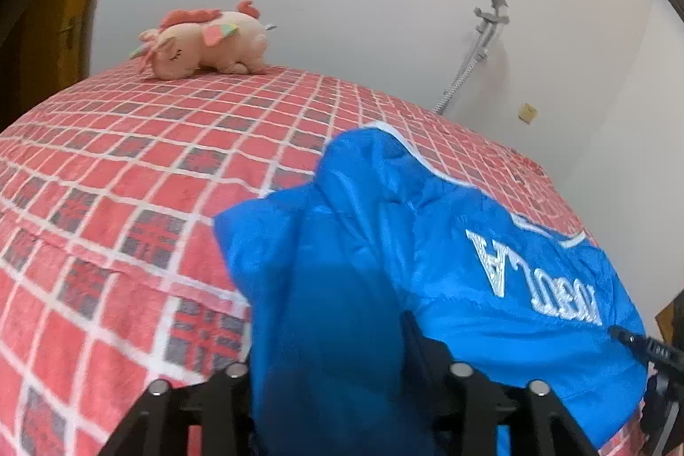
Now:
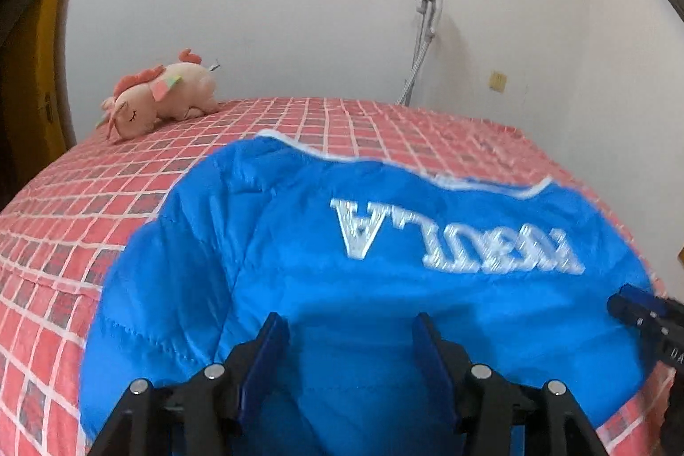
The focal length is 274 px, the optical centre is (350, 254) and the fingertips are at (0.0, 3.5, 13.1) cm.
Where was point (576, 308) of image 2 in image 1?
[602, 355]
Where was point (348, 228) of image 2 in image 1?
[486, 264]
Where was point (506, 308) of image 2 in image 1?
[573, 350]
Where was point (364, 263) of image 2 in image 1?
[503, 302]
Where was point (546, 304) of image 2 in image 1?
[590, 350]
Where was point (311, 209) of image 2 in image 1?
[454, 238]
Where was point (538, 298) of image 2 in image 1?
[586, 344]
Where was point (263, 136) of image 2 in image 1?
[384, 131]
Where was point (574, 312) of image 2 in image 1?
[603, 358]
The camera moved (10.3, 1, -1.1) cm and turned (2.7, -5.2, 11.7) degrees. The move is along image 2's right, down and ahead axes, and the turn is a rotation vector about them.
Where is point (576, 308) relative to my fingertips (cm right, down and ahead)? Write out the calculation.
In image 1: (602, 355)
Lens distortion: too large to triangulate
Depth by eye ≈ 13.8 cm
Right of the camera ≈ 15.6 cm
Down from the camera ≈ 3.8 cm
From the fingertips = (right, down, depth) - fingertips = (15.6, 3.8, 13.8) - (0.0, 3.5, 13.1) = (15.6, 0.3, 0.7) cm
Would closing now pinch that exact spot? no
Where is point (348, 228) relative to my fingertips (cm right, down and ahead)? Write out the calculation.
In image 1: (486, 264)
Lens distortion: too large to triangulate
Depth by eye ≈ 16.1 cm
Right of the camera = (x - centre x) × depth / focal length = (348 - 350) × 16.1 / 274 = -0.1 cm
Down from the camera = (y - centre y) × depth / focal length = (228 - 254) × 16.1 / 274 = -1.5 cm
From the fingertips = (right, down, depth) - fingertips = (-0.1, -1.5, 16.1) - (0.0, 3.5, 13.1) = (-0.1, -5.0, 3.0) cm
Would closing now pinch that exact spot? no
